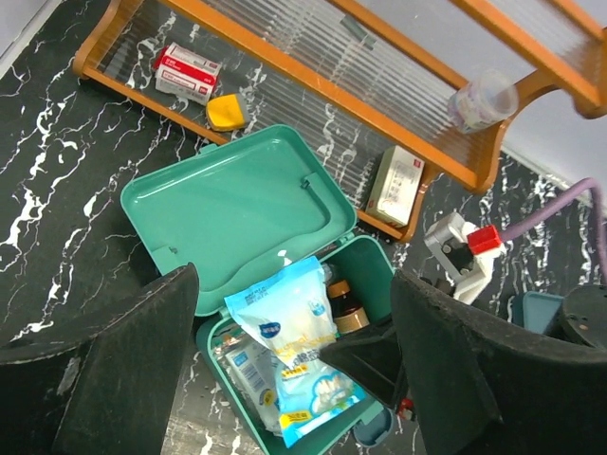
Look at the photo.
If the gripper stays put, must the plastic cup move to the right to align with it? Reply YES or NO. NO.
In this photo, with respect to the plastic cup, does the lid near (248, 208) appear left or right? Left.
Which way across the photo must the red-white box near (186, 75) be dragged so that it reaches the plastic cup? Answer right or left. Right.
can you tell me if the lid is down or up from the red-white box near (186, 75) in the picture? Down.
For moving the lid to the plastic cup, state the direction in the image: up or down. Up.
